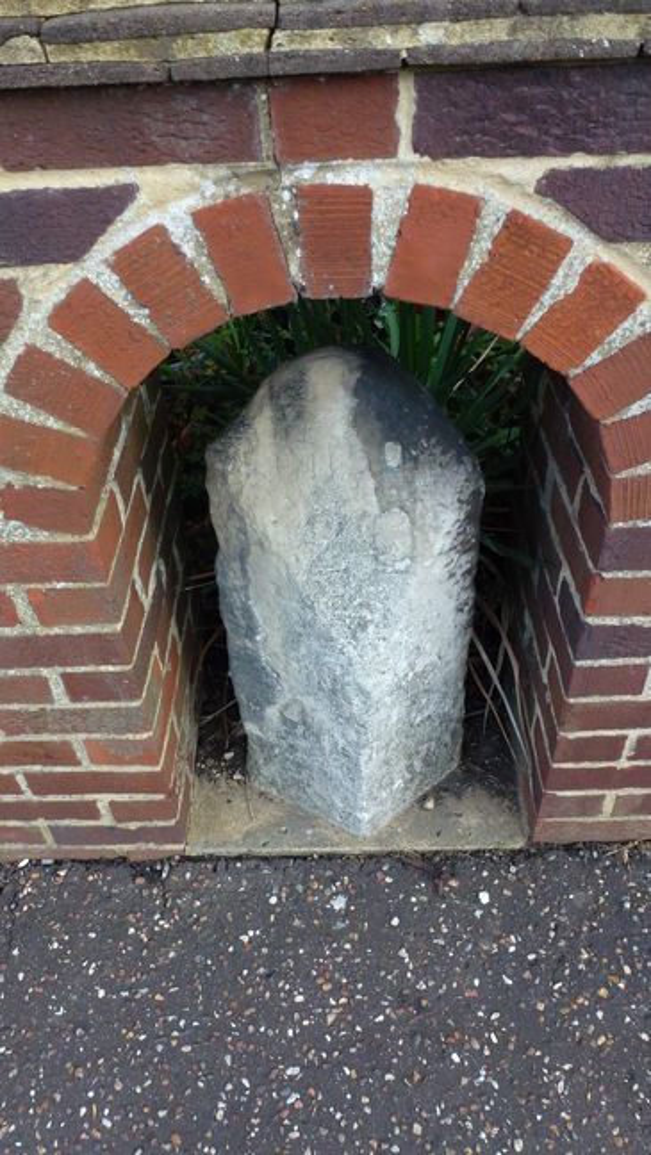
- What's the camera depth reading for the grey stone at (346, 585)?
- roughly 1.50m
- I'm checking: the brick voussoir at (168, 287) further than 2m from the camera?
- no
- Which is farther from the spot the photo was taken from, point (642, 810) or point (307, 2)?
- point (642, 810)
- How far does the camera sit from the stone sill slab at (304, 833)?
- roughly 1.71m
- Point (605, 631) is how far from the camera?
- roughly 1.45m
